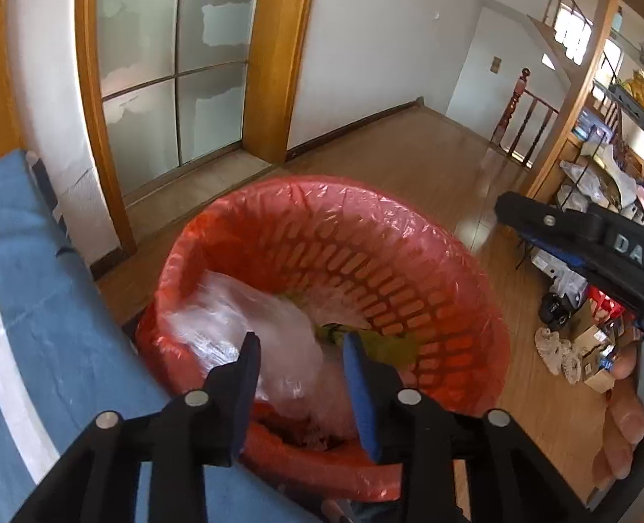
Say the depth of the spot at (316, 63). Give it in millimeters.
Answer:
1382 millimeters
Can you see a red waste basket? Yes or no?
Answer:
yes
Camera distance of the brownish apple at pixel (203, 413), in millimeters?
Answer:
I can't find the brownish apple in this picture.
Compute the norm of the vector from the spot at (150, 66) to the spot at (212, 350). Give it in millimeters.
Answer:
1298 millimeters
